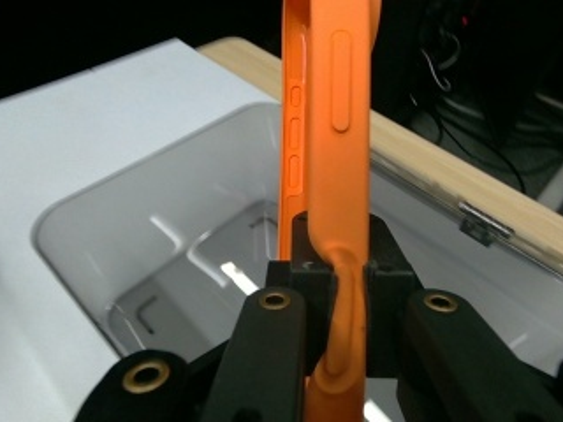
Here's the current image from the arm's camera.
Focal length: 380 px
Distance of the spot at (37, 394) from the lens (cm)? Answer: 23.5 cm.
Which is nearer to us in this shot, the spot at (222, 292) or the spot at (80, 64)? Answer: The spot at (222, 292).
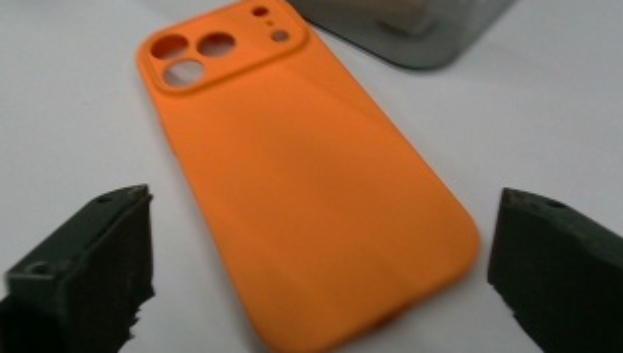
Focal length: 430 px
Distance of the spot at (321, 122) from the lens (cm)? Answer: 15.8 cm.
Which is nearer to us in this shot, the spot at (28, 88) or the spot at (82, 182)? Answer: The spot at (82, 182).
